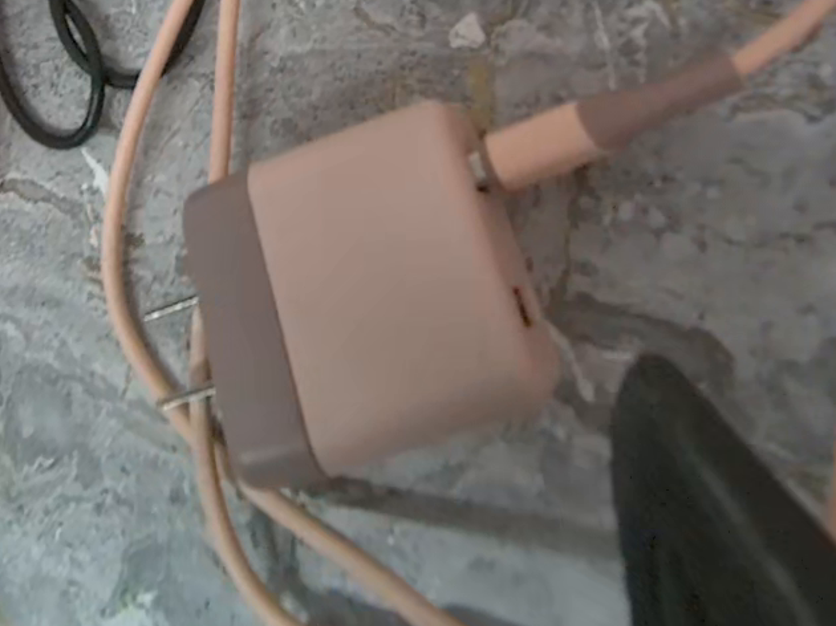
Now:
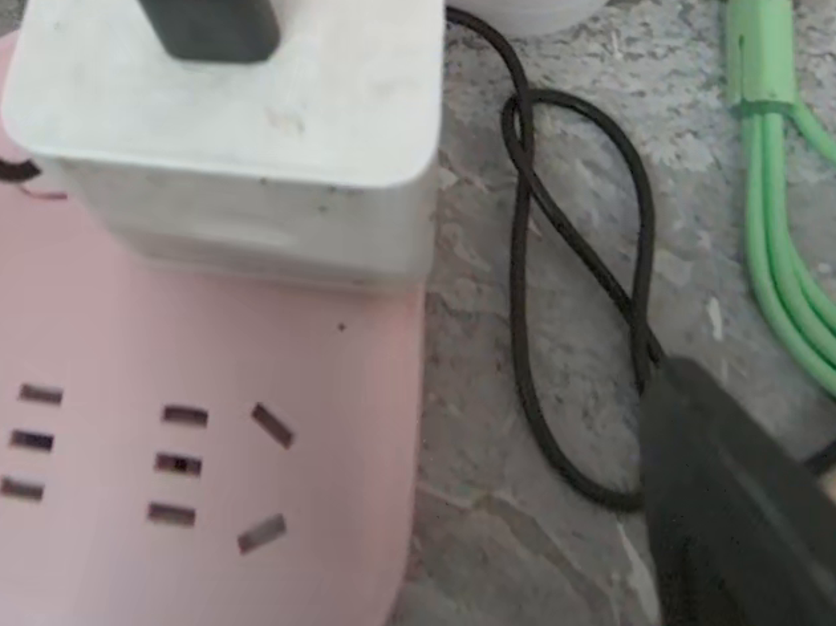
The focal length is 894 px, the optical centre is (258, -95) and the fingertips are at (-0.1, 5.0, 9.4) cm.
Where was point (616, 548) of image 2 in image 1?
[83, 166]
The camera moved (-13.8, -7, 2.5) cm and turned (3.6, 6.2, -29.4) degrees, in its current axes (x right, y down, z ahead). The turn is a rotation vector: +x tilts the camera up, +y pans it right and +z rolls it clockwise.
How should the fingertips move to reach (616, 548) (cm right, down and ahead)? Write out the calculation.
In image 1: (83, 166)
Lens distortion: small
Corrected for the turn = (83, 166) rotated by (-3.6, -6.2, 29.4) degrees = (-147, 84)
Shift in x = -147 - 616 = -763 px
Pixels from centre = -147 - 258 = -405 px
Depth = (focal length * move right - pixels from centre * move ahead) / shift = (894 * (-13.8) - (-405) * 2.5) / (-763) = (-12337.2 - (-1012.5)) / (-763) = -11324.7 / (-763) = 14.8 cm
Right of the camera: about 6.0 cm
Down from the camera: about 10.0 cm
From the fingertips = (right, down, depth) - fingertips = (6.0, 10.0, 14.8) - (-0.1, 5.0, 9.4) = (6.1, 5.0, 5.4) cm
Would closing now pinch that exact spot? no
